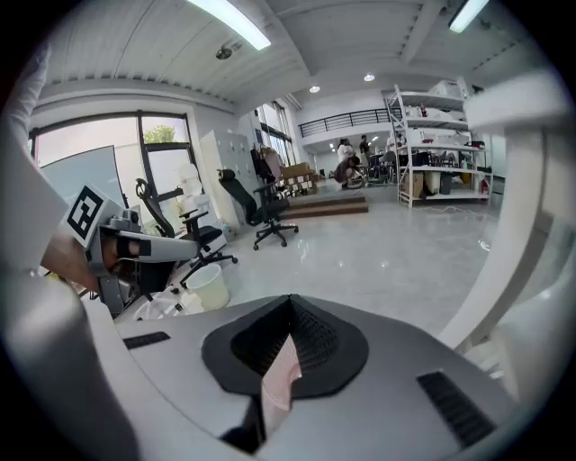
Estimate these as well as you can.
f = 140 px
depth from camera for the spot at (193, 167)
Use m. 1.61 metres
Would you say the spot at (292, 170) or the spot at (189, 224) is farther from the camera? the spot at (292, 170)
Pick the farther one: the spot at (404, 168) or the spot at (280, 234). the spot at (404, 168)
Determine whether the spot at (395, 181) is located at a distance greater than 1.5 metres from the camera. (yes/no) yes
